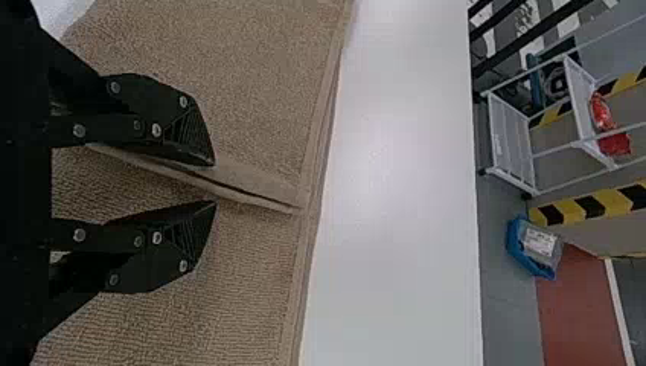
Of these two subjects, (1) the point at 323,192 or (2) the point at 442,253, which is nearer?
(1) the point at 323,192

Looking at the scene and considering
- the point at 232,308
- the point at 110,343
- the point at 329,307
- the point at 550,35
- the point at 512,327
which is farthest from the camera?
the point at 550,35

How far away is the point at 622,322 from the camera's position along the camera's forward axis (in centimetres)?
207.4

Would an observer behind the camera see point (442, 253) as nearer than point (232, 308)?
No

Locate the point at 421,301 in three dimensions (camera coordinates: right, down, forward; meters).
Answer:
(0.079, 0.101, 0.278)

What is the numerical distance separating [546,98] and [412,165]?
2303mm

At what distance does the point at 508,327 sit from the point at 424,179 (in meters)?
1.579

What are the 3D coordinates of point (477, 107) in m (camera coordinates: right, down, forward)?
(0.910, -0.450, 2.001)

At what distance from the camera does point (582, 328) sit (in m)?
1.841

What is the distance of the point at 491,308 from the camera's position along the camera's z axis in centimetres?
152.5

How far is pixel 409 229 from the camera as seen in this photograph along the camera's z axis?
29.8 centimetres

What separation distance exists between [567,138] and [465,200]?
198.7 centimetres

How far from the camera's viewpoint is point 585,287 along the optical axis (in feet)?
6.574

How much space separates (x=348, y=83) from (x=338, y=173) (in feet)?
0.319

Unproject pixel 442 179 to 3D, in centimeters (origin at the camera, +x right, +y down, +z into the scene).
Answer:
(11.9, -0.2, 34.4)

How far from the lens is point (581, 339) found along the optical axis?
1.802 meters

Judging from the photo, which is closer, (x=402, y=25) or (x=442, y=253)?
(x=442, y=253)

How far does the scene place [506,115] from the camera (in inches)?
78.80

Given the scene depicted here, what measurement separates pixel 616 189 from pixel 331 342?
194.9 cm

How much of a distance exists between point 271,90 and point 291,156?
0.057 meters

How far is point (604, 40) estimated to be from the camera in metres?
1.889

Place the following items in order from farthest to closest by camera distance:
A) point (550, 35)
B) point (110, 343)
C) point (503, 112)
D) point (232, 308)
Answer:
point (550, 35)
point (503, 112)
point (232, 308)
point (110, 343)

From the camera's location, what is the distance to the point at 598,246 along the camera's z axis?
201.9 centimetres
